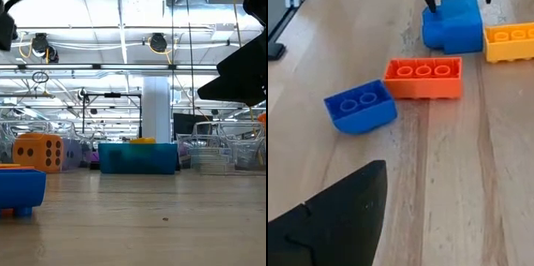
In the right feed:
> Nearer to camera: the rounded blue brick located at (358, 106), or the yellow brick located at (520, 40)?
The rounded blue brick.
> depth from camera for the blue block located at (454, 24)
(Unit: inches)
13.0 inches.
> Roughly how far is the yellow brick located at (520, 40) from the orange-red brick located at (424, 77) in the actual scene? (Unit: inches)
4.0 inches.
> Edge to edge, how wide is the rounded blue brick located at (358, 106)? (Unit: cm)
4.9 centimetres.
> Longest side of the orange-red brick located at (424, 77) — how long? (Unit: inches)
2.6 inches.
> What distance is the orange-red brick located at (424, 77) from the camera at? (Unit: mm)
288 millimetres.
